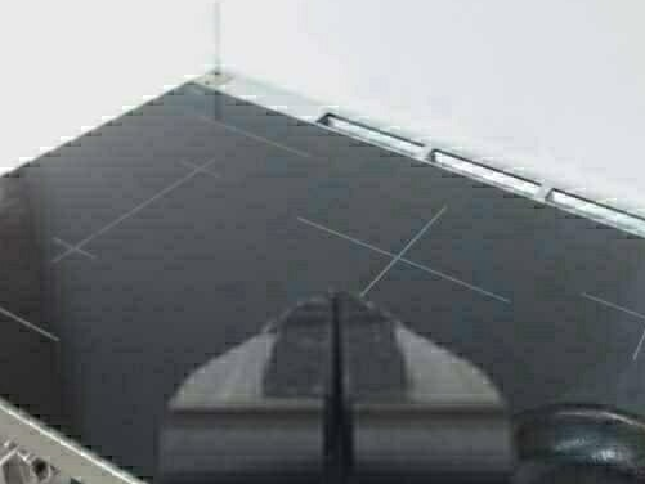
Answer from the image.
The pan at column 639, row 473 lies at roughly 58.7 cm from the camera.
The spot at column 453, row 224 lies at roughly 83.7 cm from the camera.
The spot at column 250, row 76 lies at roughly 105.3 cm from the camera.
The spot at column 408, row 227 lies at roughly 82.5 cm from the camera.
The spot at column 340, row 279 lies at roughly 74.4 cm from the camera.
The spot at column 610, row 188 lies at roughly 90.6 cm from the camera.
